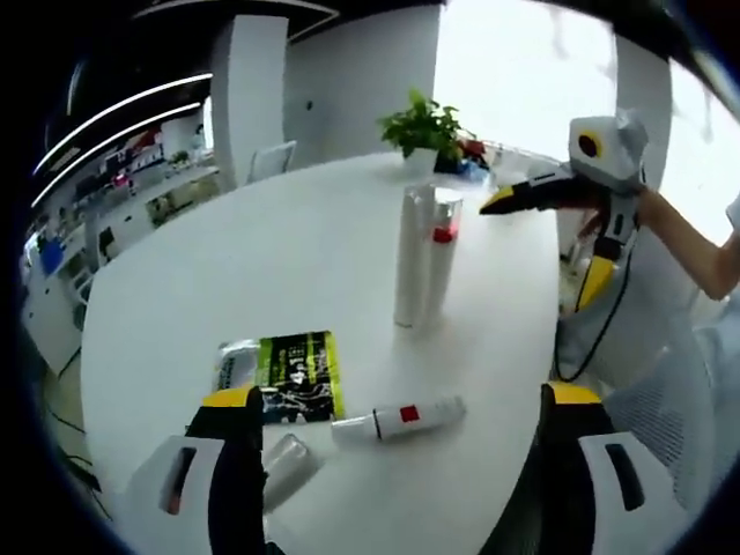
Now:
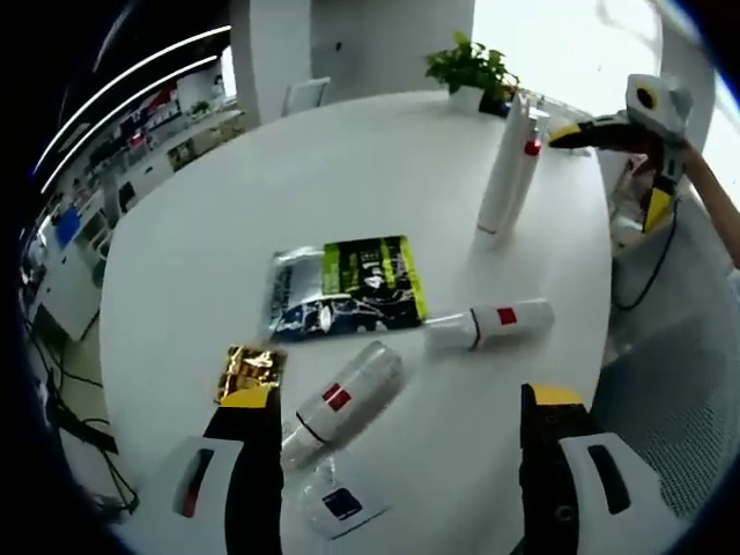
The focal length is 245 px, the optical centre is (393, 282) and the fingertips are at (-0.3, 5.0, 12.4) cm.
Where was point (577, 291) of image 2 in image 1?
[507, 375]
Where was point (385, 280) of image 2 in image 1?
[307, 376]
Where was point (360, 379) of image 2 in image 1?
[276, 467]
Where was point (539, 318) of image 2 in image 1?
[447, 413]
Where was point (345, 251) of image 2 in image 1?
[276, 346]
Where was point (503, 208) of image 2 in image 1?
[416, 303]
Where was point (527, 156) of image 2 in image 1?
[439, 245]
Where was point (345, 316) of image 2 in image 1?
[272, 408]
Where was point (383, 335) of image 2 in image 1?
[303, 427]
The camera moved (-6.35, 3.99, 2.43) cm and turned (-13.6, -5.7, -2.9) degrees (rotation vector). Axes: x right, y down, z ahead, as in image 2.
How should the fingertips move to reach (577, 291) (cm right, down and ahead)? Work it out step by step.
Match in image 1: (507, 375)
Lens distortion: too large to triangulate
Depth ~ 23.7 cm
Right of the camera ~ 22.5 cm
Down from the camera ~ 1.1 cm
From the fingertips = (right, down, depth) - fingertips = (22.5, 1.1, 23.7) - (-0.3, 5.0, 12.4) = (22.8, -3.9, 11.3) cm
Between the fingers? no
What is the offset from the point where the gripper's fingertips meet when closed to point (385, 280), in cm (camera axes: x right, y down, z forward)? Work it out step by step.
Match in image 1: (307, 376)
Lens distortion: too large to triangulate
Depth ~ 24.2 cm
Right of the camera = (x - centre x) * depth / focal length = (385 - 393) * 24.2 / 245 = -0.8 cm
Down from the camera = (y - centre y) * depth / focal length = (280 - 282) * 24.2 / 245 = -0.2 cm
From the fingertips = (right, down, depth) - fingertips = (-0.8, -0.2, 24.2) - (-0.3, 5.0, 12.4) = (-0.5, -5.2, 11.8) cm
Between the fingers? no
